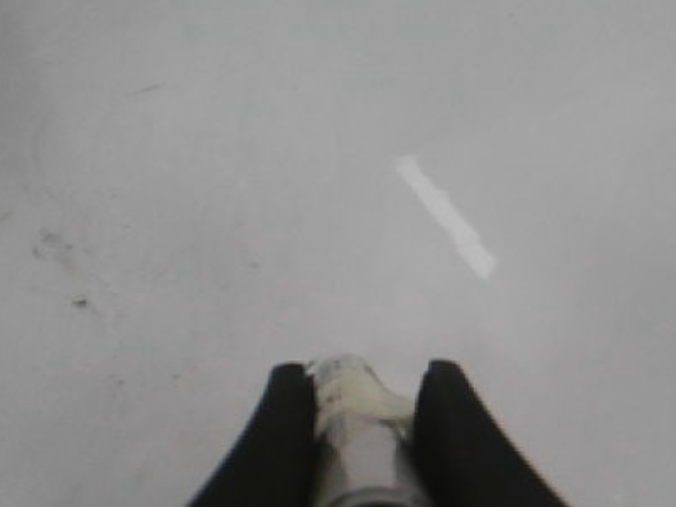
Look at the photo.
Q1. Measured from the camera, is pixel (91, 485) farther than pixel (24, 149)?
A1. No

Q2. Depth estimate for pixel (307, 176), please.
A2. 9.1 in

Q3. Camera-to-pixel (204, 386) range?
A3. 8.6 in

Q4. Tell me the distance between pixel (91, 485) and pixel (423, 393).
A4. 5.3 in

